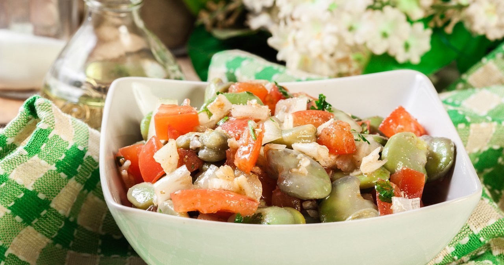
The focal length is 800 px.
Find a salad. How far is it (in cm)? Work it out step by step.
Position in the image: (277, 160)
Edge pixels: (116, 155), (451, 162)
Span in pixels = √((451 − 116)² + (162 − 155)²) = 335 px
Actual span ≈ 11.5 cm
Distance = focal length × actual span / span in pixels = 800 × 11.5 / 335 = 27.5 cm
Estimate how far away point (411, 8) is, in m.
0.42
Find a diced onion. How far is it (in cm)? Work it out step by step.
Position in the image: (173, 183)
Edge pixels: (156, 195), (190, 172)
Span in pixels = √((190 − 156)² + (195 − 172)²) = 41 px
Actual span ≈ 1.3 cm
Distance = focal length × actual span / span in pixels = 800 × 1.3 / 41 = 25.4 cm
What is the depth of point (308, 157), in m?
0.27
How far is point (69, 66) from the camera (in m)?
0.40
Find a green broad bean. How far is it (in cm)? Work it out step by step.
Position in the image: (298, 174)
Edge pixels: (264, 151), (328, 194)
Span in pixels = √((328 − 264)² + (194 − 151)²) = 77 px
Actual span ≈ 2.5 cm
Distance = focal length × actual span / span in pixels = 800 × 2.5 / 77 = 26.0 cm
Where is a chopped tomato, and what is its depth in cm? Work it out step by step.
Position in the image: (213, 201)
Edge pixels: (172, 198), (258, 205)
Span in pixels = √((258 − 172)² + (205 − 198)²) = 86 px
Actual span ≈ 2.7 cm
Distance = focal length × actual span / span in pixels = 800 × 2.7 / 86 = 25.1 cm
